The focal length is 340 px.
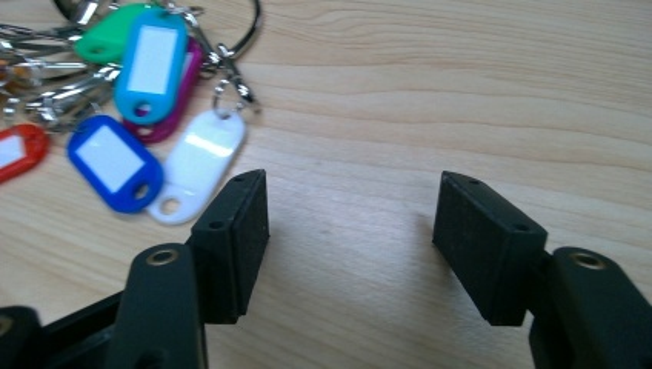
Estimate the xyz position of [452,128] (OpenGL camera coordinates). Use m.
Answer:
(0.049, 0.022, -0.129)

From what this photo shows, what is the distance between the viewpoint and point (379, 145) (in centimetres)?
12.6

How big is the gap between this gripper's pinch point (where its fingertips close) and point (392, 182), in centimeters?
1.8

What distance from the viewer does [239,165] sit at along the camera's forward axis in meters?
0.121

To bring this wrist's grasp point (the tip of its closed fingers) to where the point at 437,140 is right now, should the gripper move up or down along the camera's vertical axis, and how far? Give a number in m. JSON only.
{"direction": "up", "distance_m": 0.023}

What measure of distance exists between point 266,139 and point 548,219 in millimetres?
103

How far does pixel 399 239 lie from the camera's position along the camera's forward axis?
109mm

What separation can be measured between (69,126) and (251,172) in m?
0.087

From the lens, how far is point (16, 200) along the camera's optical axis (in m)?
0.115

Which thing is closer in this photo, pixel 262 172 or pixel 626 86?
pixel 262 172

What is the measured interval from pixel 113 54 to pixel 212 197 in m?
0.076

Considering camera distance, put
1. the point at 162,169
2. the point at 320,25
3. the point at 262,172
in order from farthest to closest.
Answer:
the point at 320,25 > the point at 162,169 > the point at 262,172

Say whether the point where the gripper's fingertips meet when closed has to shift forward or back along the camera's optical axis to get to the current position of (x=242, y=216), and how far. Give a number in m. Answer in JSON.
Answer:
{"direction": "back", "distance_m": 0.041}

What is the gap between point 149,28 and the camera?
130 mm

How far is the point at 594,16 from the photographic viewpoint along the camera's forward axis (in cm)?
15.9

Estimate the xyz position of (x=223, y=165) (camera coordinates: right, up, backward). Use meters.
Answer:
(-0.036, 0.007, -0.117)

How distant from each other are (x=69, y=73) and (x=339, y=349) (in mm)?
153

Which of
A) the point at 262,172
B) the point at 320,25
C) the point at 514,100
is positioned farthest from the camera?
the point at 320,25

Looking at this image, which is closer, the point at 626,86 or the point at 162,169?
the point at 162,169

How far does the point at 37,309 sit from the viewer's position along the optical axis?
9.9cm

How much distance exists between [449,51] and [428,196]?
0.074 m

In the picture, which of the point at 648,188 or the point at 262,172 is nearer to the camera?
the point at 262,172

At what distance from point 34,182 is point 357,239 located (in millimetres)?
116

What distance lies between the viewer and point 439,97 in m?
0.137

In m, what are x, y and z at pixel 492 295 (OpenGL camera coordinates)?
(0.035, -0.023, -0.069)

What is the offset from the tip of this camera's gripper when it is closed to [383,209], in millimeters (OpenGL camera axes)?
(11, -2, -2)

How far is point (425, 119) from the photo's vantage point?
0.431 feet
